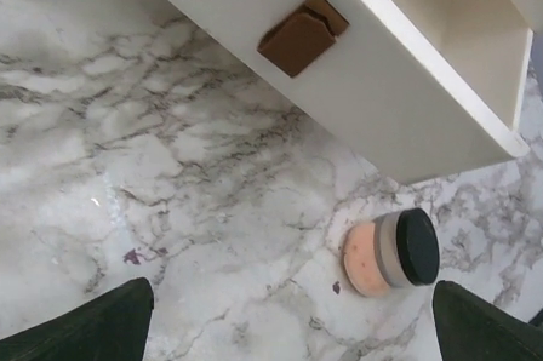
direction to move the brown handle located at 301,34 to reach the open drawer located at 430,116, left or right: right
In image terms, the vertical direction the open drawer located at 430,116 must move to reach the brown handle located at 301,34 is up.
